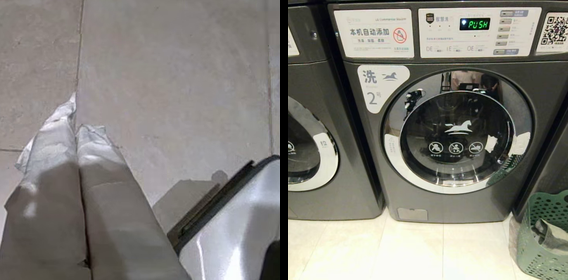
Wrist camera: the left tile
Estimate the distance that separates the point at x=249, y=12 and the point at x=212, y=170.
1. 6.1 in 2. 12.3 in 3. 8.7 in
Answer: 2
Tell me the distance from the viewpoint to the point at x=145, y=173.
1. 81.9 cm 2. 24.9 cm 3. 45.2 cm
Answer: 1
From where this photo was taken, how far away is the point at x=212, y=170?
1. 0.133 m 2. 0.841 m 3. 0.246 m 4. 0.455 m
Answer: 2
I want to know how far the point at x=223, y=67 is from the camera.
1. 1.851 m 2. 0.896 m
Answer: 2
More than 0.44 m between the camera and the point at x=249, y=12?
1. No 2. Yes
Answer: 2
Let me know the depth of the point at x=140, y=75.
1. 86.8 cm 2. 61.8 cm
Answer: 1
